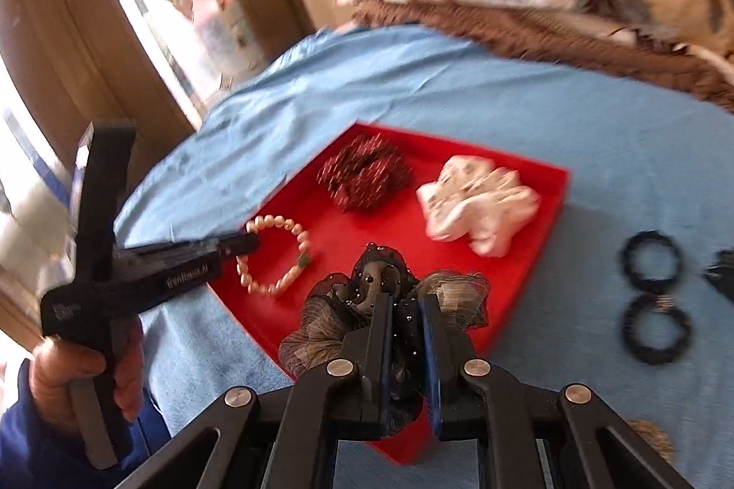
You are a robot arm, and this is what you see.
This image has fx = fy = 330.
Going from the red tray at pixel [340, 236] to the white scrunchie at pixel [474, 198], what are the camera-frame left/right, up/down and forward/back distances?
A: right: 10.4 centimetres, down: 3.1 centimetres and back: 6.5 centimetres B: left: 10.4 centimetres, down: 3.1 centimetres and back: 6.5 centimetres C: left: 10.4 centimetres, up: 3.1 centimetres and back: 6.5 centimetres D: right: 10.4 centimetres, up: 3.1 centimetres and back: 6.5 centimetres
D
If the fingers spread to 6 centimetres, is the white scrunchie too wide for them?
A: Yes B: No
A
